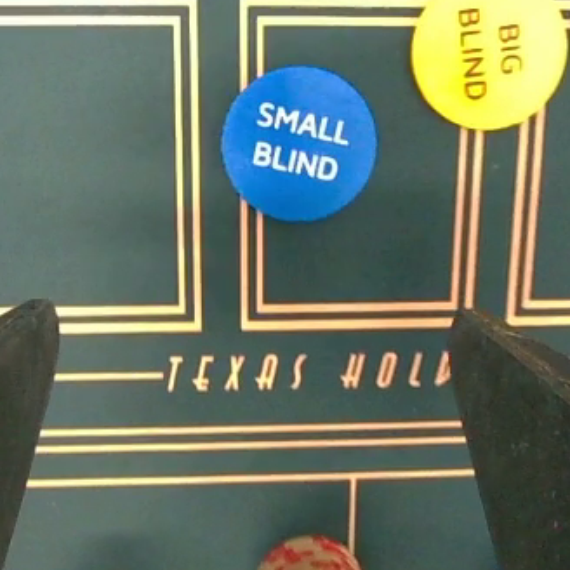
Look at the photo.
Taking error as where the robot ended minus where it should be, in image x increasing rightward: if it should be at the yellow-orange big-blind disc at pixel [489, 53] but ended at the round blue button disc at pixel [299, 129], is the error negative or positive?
negative
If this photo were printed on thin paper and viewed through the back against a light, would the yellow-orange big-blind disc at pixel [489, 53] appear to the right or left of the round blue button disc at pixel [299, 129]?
left
